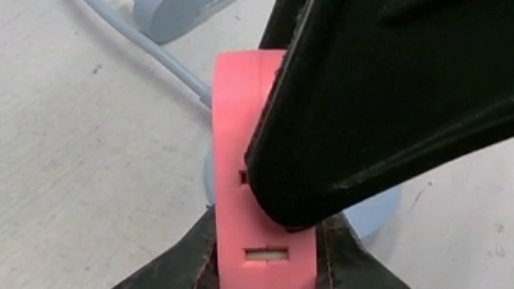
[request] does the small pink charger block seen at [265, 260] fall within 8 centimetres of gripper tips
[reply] yes
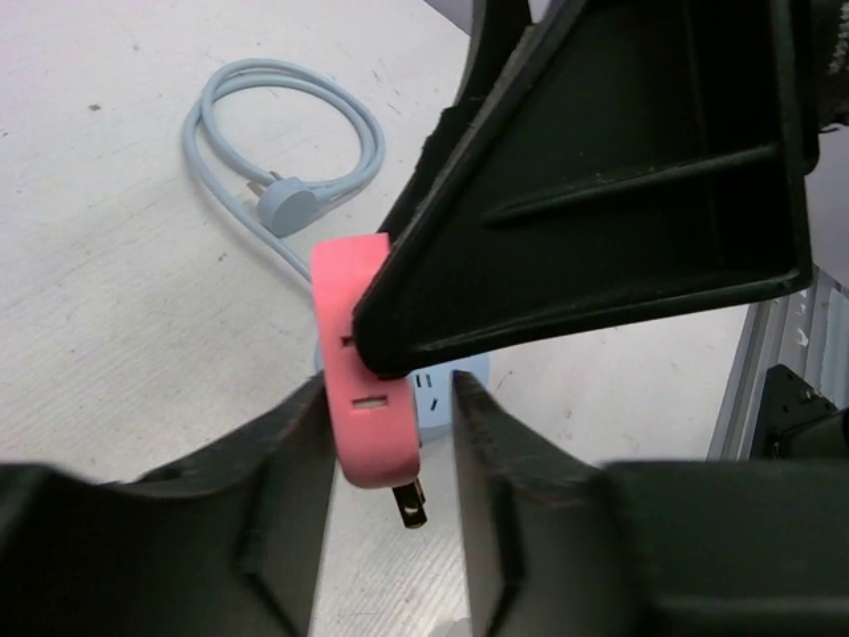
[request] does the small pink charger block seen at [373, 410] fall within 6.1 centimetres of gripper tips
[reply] yes
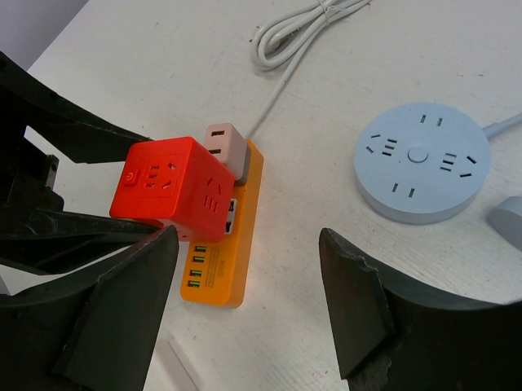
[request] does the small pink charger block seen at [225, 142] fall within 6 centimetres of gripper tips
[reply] no
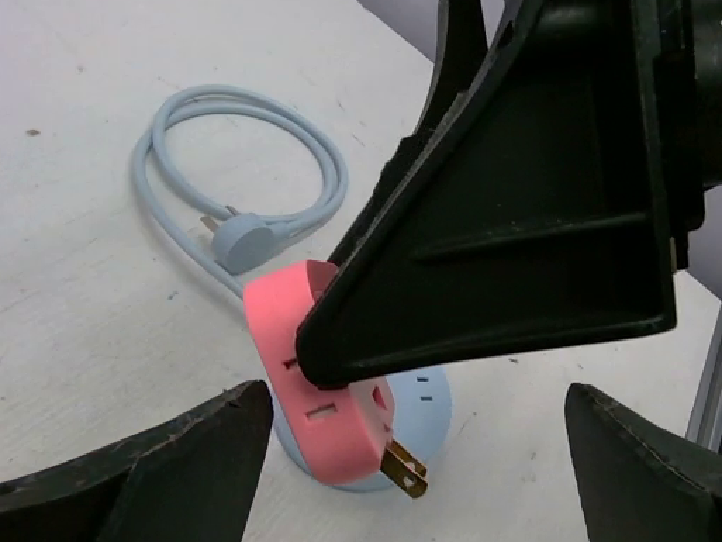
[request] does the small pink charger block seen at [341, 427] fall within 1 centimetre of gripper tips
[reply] no
